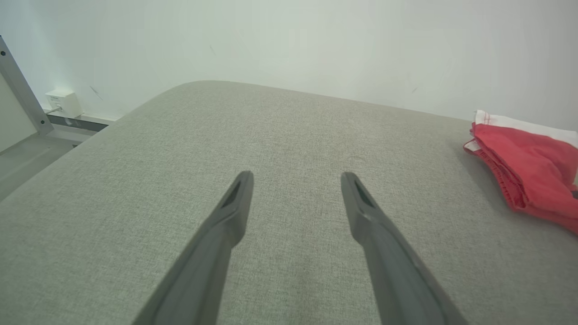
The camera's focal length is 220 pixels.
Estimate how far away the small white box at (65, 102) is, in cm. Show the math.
Actual size ≈ 9.0 cm
Opposite edges: (52, 109), (76, 98)
Size in the image = √((76 - 52)² + (109 - 98)²) = 26 px
Depth = focal length · actual size / size in the image = 220 · 9.0 / 26 = 76.2 cm
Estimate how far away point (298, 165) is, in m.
0.25
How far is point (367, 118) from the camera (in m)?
0.37
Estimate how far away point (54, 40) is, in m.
0.65
